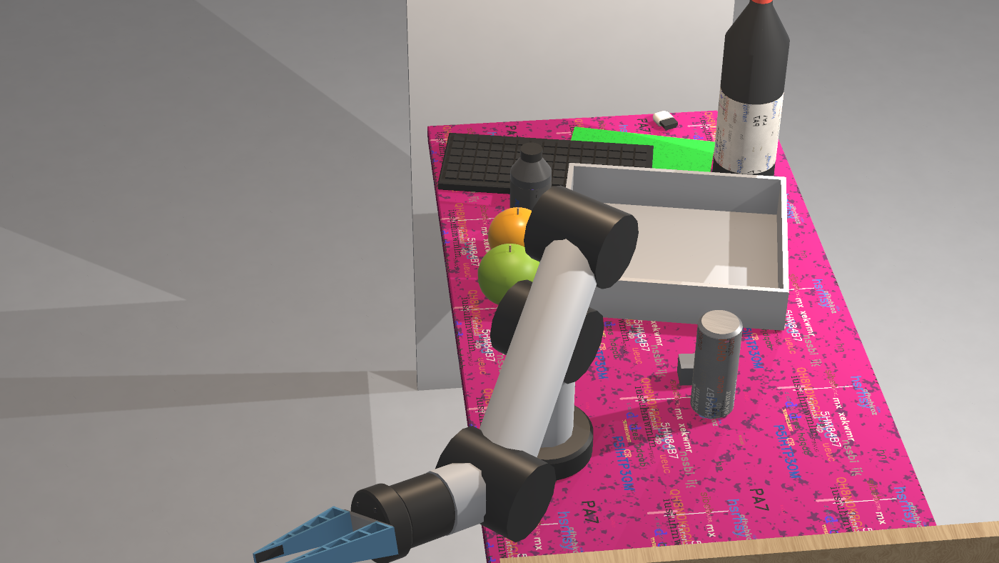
Which is at a greater distance from the camera, the bin located at (695, 243) or the can located at (716, 364)?
Answer:
The bin.
is the can located at (716, 364) over 0.026 metres wide
Yes or no?
Answer:
Yes.
I want to know how far the bottle located at (529, 177) is from the camera.
Answer:
2.49 metres.
Where along the depth axis is the plug located at (665, 120), counting from the camera?
Answer:
2.74 metres.
